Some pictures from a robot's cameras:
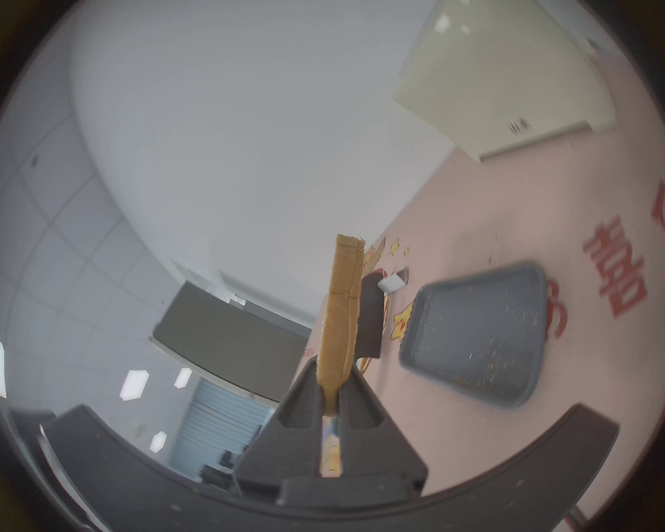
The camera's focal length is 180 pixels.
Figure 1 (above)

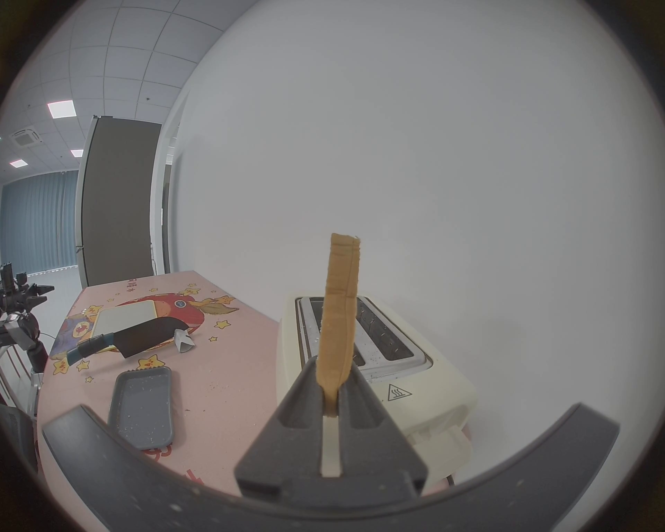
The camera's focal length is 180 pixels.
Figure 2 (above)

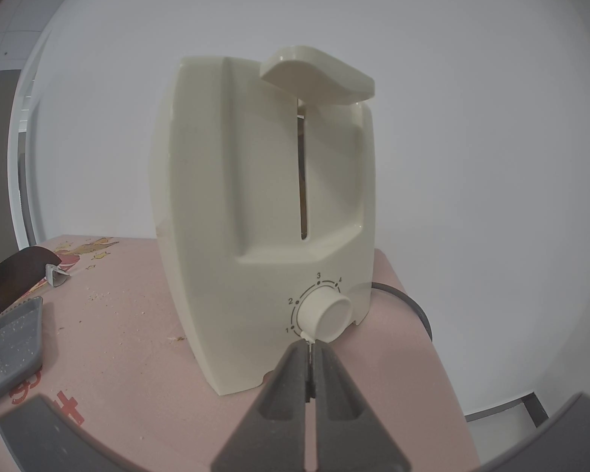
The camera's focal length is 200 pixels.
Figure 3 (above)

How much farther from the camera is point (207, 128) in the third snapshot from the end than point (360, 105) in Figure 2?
0.089 metres.

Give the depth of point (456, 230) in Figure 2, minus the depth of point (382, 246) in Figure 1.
-0.236 metres.

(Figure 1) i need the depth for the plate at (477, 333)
0.123 metres.

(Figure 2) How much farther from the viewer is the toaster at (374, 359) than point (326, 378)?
0.058 metres.

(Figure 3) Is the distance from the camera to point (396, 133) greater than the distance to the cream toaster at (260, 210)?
Yes.

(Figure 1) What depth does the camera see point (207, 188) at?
0.554 metres.

